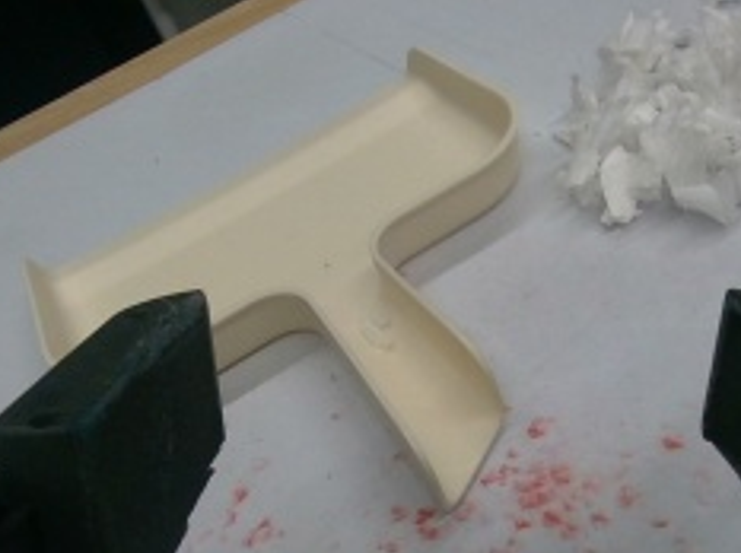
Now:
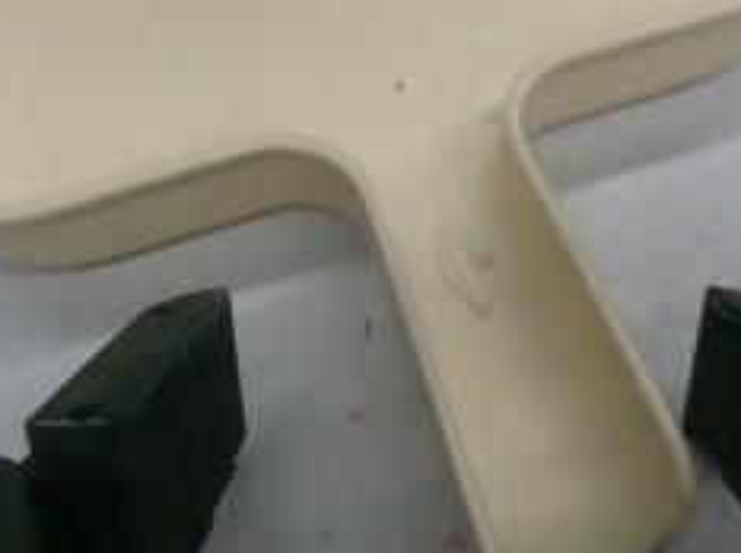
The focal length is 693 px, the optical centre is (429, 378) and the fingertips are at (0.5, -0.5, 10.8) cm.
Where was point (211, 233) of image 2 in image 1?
[244, 360]
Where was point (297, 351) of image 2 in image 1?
[293, 400]
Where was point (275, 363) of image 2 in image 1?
[284, 409]
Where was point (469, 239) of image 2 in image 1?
[375, 319]
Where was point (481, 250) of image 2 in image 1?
[382, 322]
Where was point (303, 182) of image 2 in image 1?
[285, 317]
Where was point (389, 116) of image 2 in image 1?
[324, 278]
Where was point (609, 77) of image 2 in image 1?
[427, 223]
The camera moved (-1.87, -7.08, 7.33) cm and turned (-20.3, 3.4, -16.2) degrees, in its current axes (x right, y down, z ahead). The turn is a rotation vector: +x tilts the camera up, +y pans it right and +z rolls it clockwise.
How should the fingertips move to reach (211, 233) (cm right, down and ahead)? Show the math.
In image 1: (244, 360)
Lens distortion: small
With the camera's turn undone = (244, 360) rotated by (20.3, -3.4, 16.2) degrees = (231, 36)
Parallax in y = 36 − 233 = -197 px
Pixels from centre = 36 − 378 = -342 px
Depth = (focal length × move down − pixels from centre × move ahead) / parallax = (693 × (-7.08) − (-342) × 7.33) / (-197) = (-4906.44 − (-2506.86)) / (-197) = -2399.58 / (-197) = 12.2 cm
Right of the camera = (x − centre x) × depth / focal length = (211 − 429) × 12.2 / 693 = -3.8 cm
Down from the camera = (y − centre y) × depth / focal length = (233 − 378) × 12.2 / 693 = -2.6 cm
Offset = (right, down, depth) − fingertips = (-3.8, -2.6, 12.2) − (0.5, -0.5, 10.8) = (-4.3, -2.1, 1.4) cm
Between the fingers? no
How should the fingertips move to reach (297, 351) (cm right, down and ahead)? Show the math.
In image 1: (293, 400)
Lens distortion: small
With the camera's turn undone = (293, 400) rotated by (20.3, -3.4, 16.2) degrees = (275, 99)
Parallax in y = 99 − 351 = -252 px
Pixels from centre = 99 − 378 = -279 px
Depth = (focal length × move down − pixels from centre × move ahead) / parallax = (693 × (-7.08) − (-279) × 7.33) / (-252) = (-4906.44 − (-2045.07)) / (-252) = -2861.37 / (-252) = 11.4 cm
Right of the camera = (x − centre x) × depth / focal length = (297 − 429) × 11.4 / 693 = -2.2 cm
Down from the camera = (y − centre y) × depth / focal length = (351 − 378) × 11.4 / 693 = -0.4 cm
Offset = (right, down, depth) − fingertips = (-2.2, -0.4, 11.4) − (0.5, -0.5, 10.8) = (-2.7, 0.1, 0.6) cm
Between the fingers? maybe
